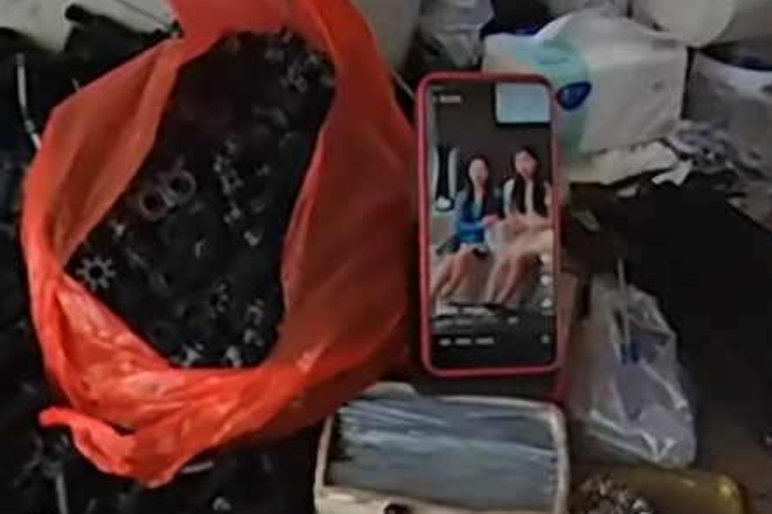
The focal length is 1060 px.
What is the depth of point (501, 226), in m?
0.57
